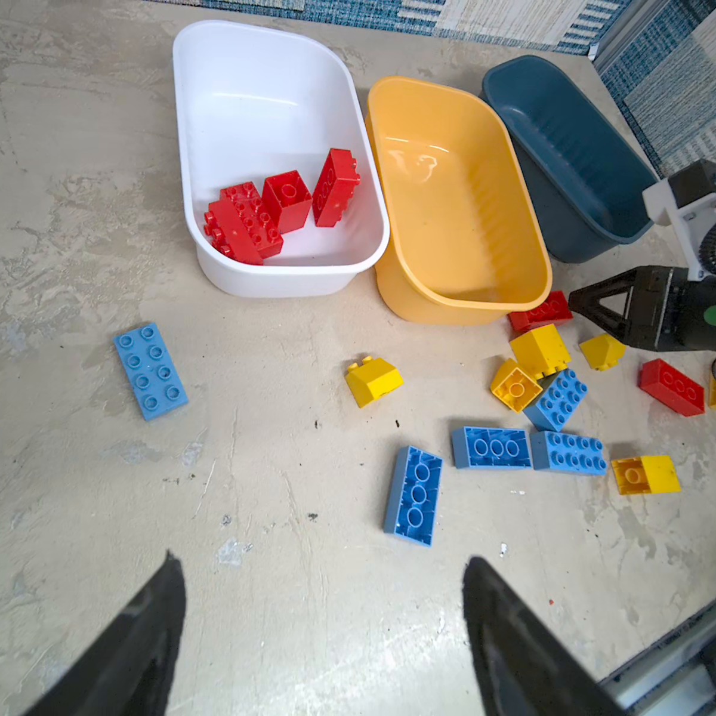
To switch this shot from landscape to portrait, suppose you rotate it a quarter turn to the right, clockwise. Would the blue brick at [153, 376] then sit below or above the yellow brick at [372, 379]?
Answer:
above
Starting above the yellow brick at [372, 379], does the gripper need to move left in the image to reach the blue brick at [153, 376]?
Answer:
yes
